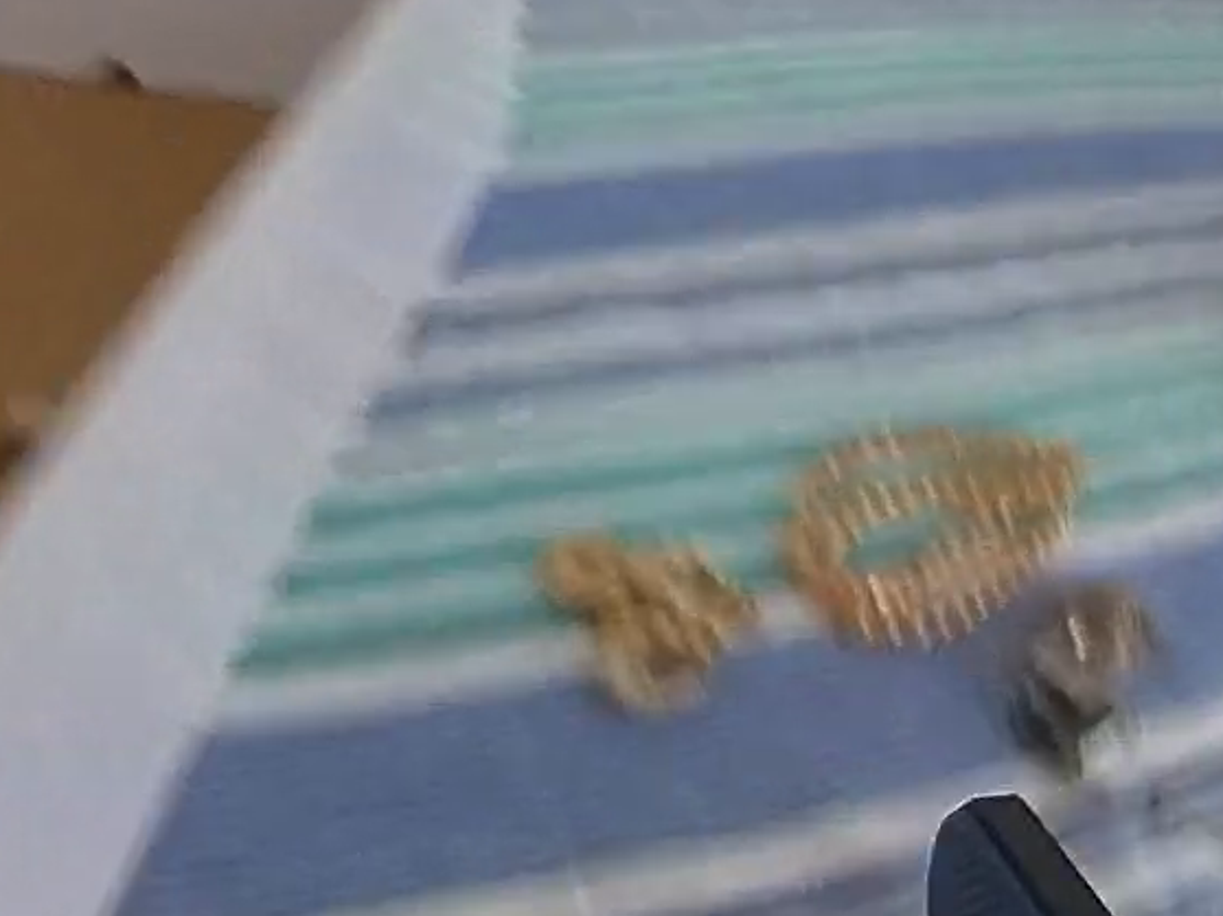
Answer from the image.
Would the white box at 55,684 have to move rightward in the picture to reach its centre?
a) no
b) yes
b) yes
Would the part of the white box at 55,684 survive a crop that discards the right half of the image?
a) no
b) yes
b) yes
